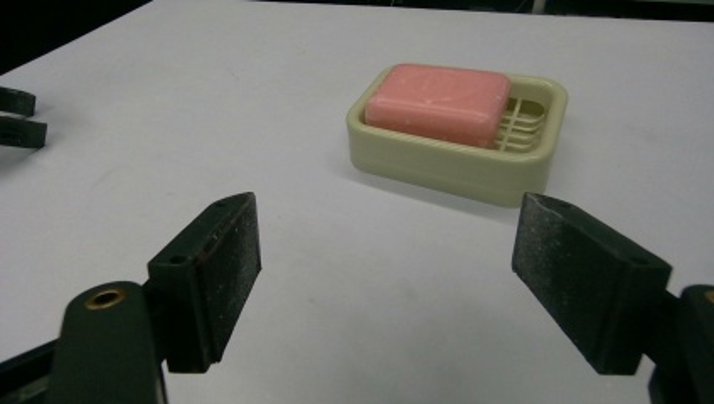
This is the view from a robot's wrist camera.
**Where, right or left, would the soap dish @ column 489, row 175 be in a left-right mirrored copy of the picture?
A) left
B) right**
A

**If the soap dish @ column 489, row 175 were pushed sideways toward the image's middle, would it go right or left?
A) left
B) right**
A

